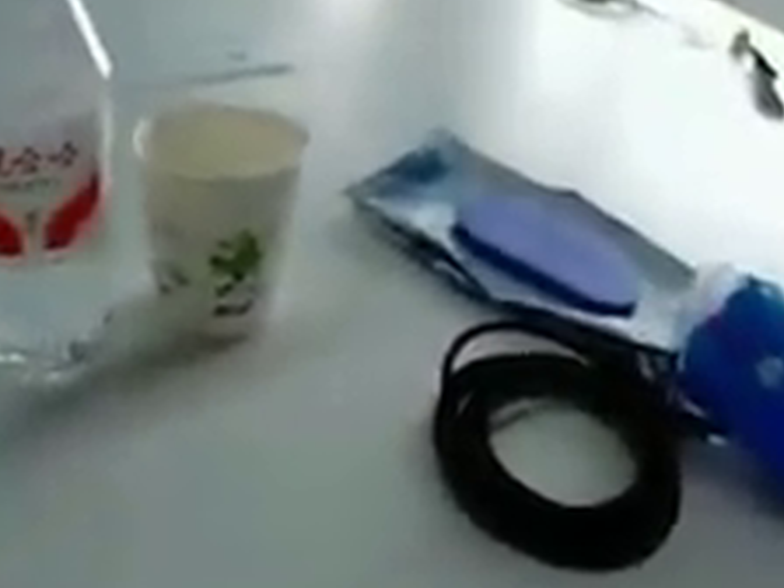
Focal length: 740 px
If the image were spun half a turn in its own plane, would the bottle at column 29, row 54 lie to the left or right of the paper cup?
right
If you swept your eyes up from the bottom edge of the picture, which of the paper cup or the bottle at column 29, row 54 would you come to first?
the paper cup
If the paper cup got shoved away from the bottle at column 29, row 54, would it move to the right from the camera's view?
yes
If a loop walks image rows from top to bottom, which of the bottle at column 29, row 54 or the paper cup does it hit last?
the paper cup
